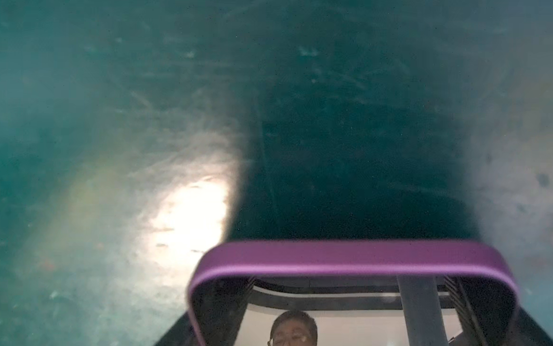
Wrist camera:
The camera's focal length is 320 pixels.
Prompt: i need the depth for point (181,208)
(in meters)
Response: 0.095

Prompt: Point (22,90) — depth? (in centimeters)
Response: 8.6

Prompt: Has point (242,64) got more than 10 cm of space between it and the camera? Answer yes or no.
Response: no

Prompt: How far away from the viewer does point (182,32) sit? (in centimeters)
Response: 7.0

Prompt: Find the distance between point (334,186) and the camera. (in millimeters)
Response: 83

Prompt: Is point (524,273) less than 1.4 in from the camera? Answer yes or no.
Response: no

